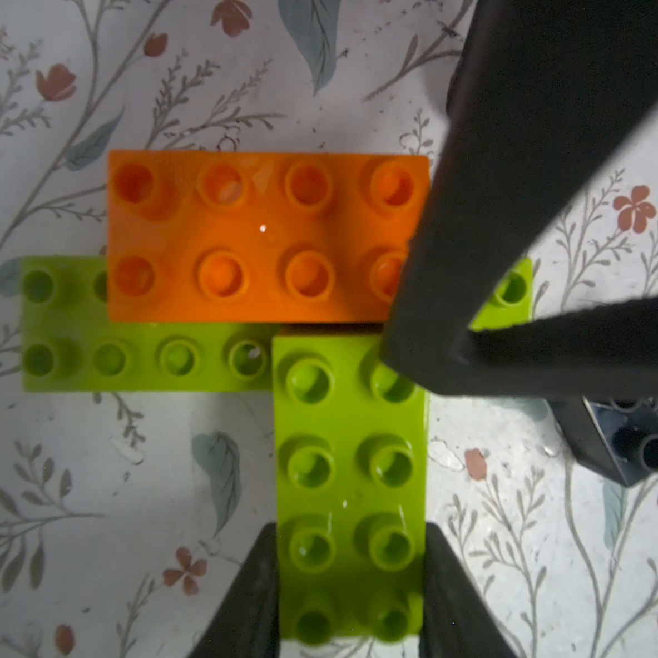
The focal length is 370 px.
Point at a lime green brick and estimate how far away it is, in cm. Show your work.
Location: (351, 411)
Edges: (277, 487), (425, 484)
Size in pixels = sqrt((425 - 277)^2 + (487 - 484)^2) = 148 px
Physical size: about 2.9 cm
Depth = focal length * physical size / size in pixels = 370 * 2.9 / 148 = 7.2 cm
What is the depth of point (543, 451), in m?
0.110
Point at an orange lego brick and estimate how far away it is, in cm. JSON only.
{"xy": [266, 270], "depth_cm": 6.8}
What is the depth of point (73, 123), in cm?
10.6
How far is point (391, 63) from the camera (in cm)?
10.9
